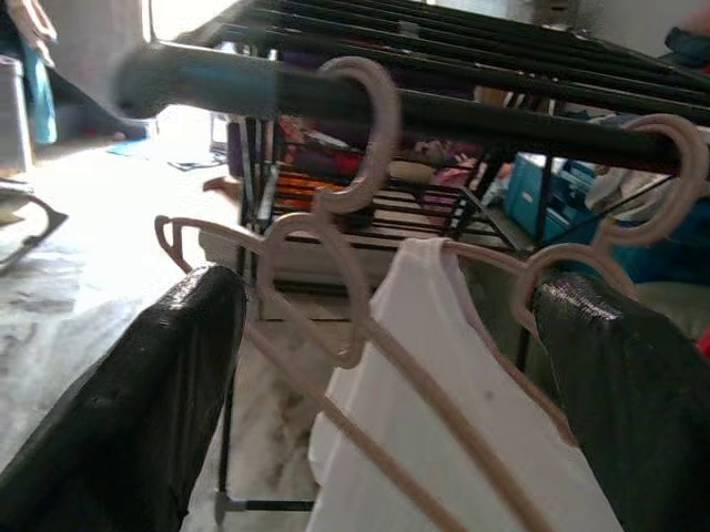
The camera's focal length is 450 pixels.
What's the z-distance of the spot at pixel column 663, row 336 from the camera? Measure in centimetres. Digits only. 7.0
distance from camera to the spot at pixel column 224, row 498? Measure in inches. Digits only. 32.4
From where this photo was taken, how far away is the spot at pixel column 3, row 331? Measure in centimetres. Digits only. 115.6
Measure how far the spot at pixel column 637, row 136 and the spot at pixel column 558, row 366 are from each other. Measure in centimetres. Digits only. 22.4
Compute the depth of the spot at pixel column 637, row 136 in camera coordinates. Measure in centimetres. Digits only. 25.5
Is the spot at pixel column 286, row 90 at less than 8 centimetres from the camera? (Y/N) N
